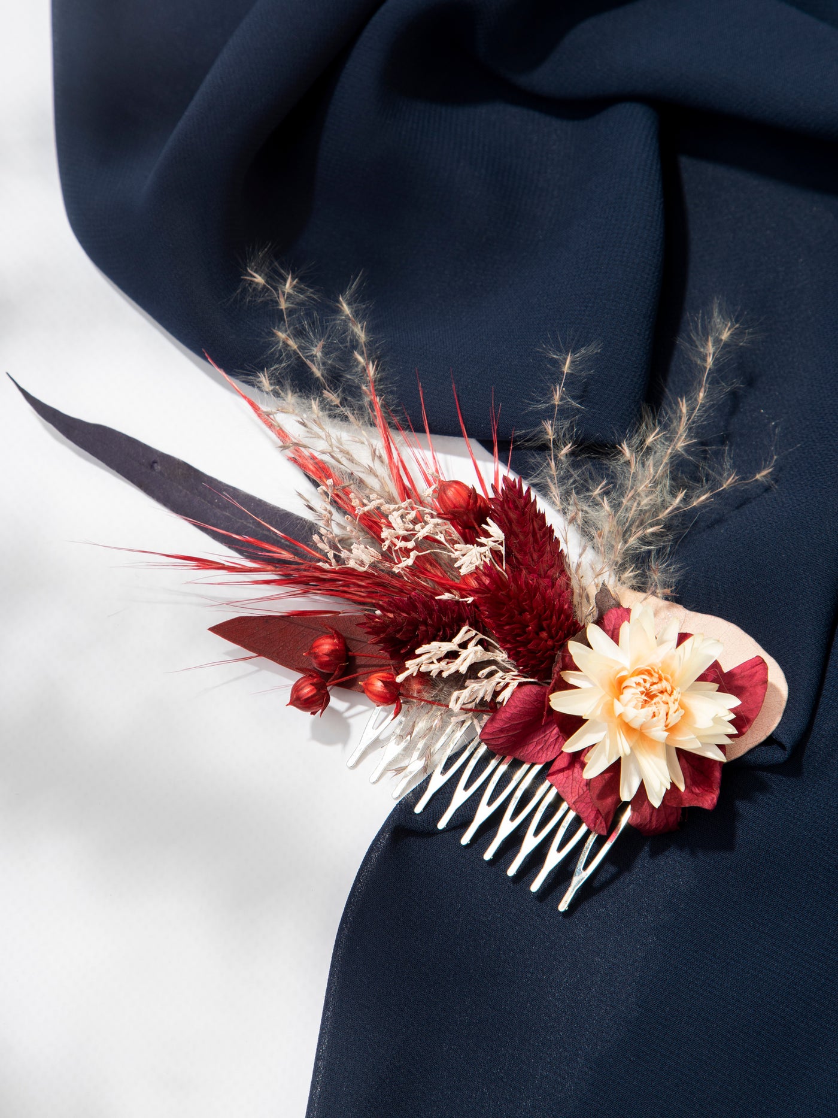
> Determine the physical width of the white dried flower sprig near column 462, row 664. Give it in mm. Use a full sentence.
The span of the white dried flower sprig near column 462, row 664 from edge to edge is 13 millimetres.
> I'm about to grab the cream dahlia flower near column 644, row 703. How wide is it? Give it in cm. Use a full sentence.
The cream dahlia flower near column 644, row 703 has a width of 2.8 centimetres.
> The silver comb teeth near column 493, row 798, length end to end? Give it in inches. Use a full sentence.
The span of the silver comb teeth near column 493, row 798 along its longest direction is 1.9 inches.
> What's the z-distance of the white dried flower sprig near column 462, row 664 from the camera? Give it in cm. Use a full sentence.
Measured from the camera, the white dried flower sprig near column 462, row 664 is 14.8 centimetres away.
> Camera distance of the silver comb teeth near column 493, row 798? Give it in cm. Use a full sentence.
Measured from the camera, the silver comb teeth near column 493, row 798 is 17.3 centimetres away.
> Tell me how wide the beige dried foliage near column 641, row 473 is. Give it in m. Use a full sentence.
To grasp the beige dried foliage near column 641, row 473, the gripper must open about 0.033 metres.
